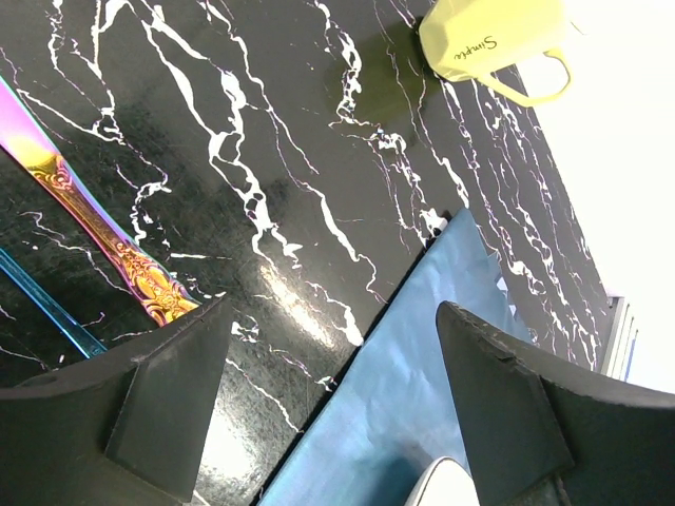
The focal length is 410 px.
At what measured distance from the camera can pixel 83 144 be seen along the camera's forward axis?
179mm

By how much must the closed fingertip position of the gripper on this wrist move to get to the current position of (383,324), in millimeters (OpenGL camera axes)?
(33, -28, -139)

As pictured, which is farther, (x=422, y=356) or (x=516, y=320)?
(x=516, y=320)

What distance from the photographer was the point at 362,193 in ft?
0.95

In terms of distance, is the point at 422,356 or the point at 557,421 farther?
the point at 422,356

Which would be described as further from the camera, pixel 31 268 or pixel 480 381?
pixel 31 268

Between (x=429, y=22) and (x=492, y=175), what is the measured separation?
157mm

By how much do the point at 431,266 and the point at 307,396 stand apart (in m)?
0.14

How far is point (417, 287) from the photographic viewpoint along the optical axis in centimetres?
31.3

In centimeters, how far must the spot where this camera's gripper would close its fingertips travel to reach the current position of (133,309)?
9.9

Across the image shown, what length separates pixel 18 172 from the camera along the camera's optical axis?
0.16 meters

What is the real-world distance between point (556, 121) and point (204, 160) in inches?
19.08

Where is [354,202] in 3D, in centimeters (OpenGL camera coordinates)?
(1.1, 3.7, -28.3)

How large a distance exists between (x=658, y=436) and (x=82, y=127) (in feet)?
0.70

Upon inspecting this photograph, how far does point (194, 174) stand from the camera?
0.691 ft

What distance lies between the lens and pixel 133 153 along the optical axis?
0.19 meters

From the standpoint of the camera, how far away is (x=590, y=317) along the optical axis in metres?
0.56

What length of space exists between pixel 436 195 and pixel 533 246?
0.589 ft

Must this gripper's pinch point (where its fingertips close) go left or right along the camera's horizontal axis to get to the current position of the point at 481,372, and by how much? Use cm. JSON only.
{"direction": "right", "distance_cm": 3.9}

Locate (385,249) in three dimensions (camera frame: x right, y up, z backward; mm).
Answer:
(34, 6, -299)

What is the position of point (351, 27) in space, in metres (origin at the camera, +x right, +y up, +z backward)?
(0.009, 0.166, -0.296)

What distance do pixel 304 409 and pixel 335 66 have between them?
0.23 m

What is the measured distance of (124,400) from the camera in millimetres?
76

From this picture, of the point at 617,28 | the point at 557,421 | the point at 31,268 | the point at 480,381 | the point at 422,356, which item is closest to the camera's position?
the point at 557,421

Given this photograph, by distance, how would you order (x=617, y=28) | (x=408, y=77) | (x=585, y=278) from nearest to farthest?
(x=408, y=77)
(x=617, y=28)
(x=585, y=278)

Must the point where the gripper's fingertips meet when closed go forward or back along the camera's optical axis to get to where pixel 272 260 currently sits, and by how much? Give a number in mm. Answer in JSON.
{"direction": "forward", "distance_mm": 87}

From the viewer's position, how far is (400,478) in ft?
0.94
